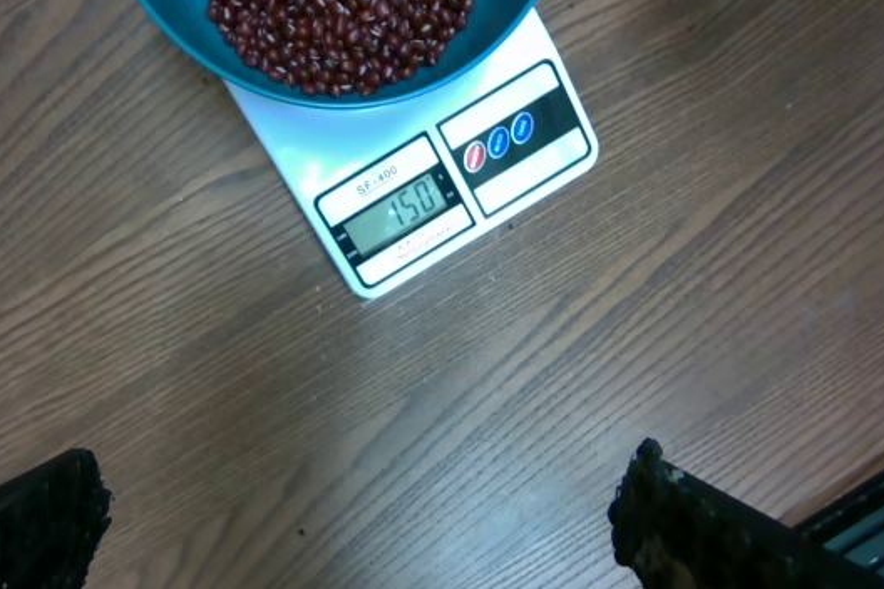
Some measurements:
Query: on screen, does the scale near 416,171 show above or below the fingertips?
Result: above
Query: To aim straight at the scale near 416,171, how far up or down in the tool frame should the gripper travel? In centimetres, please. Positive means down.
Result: -0.3
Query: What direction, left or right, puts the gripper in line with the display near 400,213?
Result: right
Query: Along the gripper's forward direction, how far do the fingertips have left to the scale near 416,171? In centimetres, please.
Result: 20.7
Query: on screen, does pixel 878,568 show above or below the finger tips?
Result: below
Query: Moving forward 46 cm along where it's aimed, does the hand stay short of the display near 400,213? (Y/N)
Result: N
